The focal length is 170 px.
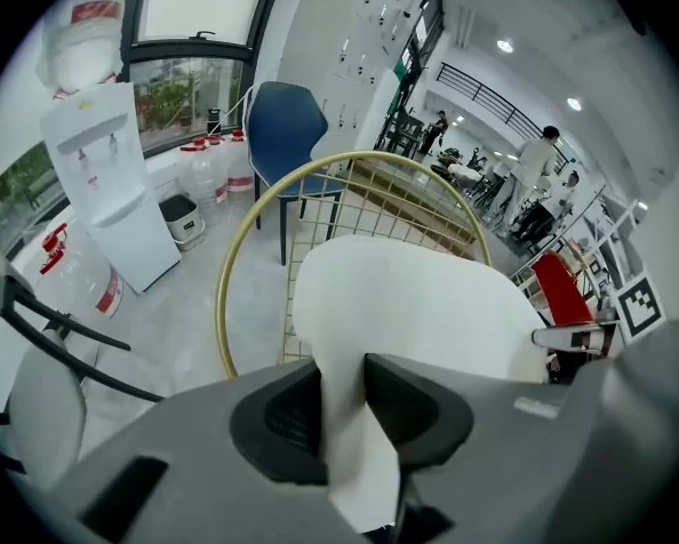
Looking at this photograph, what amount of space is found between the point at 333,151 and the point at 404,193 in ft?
3.04

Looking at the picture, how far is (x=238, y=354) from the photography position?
1.949ft

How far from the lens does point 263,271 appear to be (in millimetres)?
857

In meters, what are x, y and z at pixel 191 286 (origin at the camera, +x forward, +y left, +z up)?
(0.676, 0.709, -0.066)

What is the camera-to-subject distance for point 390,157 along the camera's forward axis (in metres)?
0.25

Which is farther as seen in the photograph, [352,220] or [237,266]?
[352,220]

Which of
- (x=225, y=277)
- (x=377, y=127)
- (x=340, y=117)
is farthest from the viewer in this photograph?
(x=377, y=127)

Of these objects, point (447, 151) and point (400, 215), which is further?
point (447, 151)

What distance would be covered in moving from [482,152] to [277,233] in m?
5.93

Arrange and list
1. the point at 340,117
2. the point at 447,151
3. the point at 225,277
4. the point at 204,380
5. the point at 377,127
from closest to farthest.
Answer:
the point at 225,277, the point at 204,380, the point at 340,117, the point at 377,127, the point at 447,151

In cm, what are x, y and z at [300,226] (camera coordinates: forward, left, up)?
(114.3, 26.9, 31.0)

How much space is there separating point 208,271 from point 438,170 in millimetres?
3978

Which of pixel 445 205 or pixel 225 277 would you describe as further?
pixel 445 205

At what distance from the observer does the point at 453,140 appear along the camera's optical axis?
141.21 inches

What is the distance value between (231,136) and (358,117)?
3.652ft

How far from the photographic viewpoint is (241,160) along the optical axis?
0.85 m

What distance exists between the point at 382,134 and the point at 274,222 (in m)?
2.32

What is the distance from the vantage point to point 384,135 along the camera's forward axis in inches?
88.80

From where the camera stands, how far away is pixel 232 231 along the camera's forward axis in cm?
94.2

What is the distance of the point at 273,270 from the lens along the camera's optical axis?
88.0cm

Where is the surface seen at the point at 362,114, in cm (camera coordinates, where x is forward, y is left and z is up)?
(128.4, -21.9, 148.1)

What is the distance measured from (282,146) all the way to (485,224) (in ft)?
8.47

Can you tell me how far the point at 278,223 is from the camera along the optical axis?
1.10 meters
